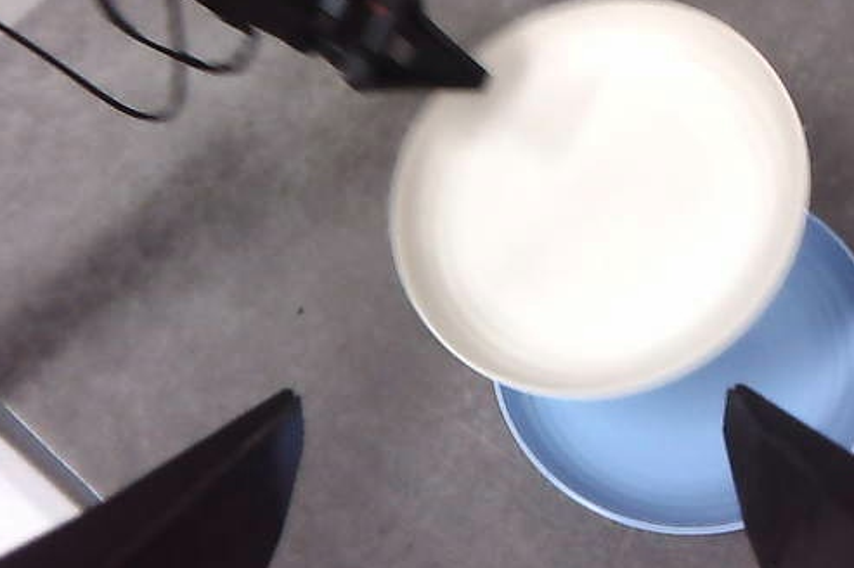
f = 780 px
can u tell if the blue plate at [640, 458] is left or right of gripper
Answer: right
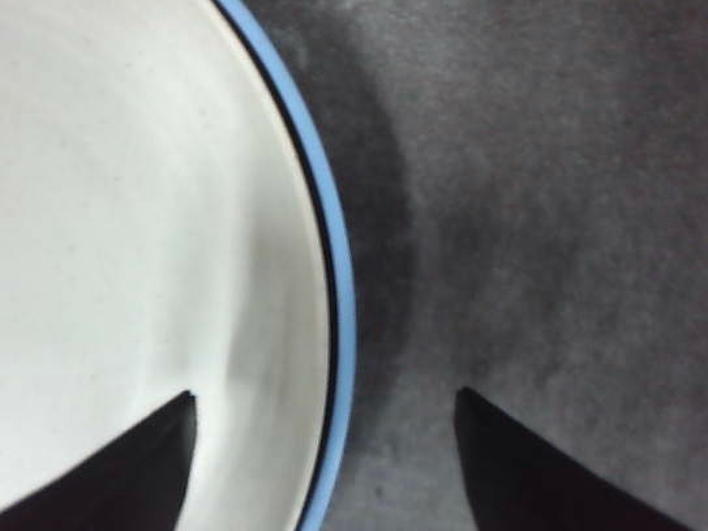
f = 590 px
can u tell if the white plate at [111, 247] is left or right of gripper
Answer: left
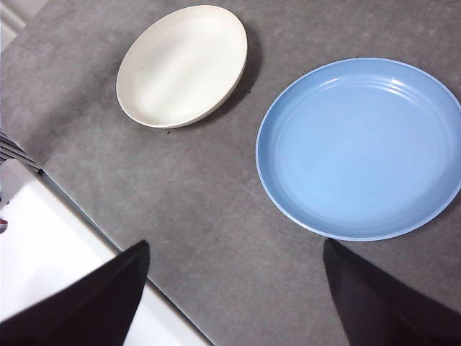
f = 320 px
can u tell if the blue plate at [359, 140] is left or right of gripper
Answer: right
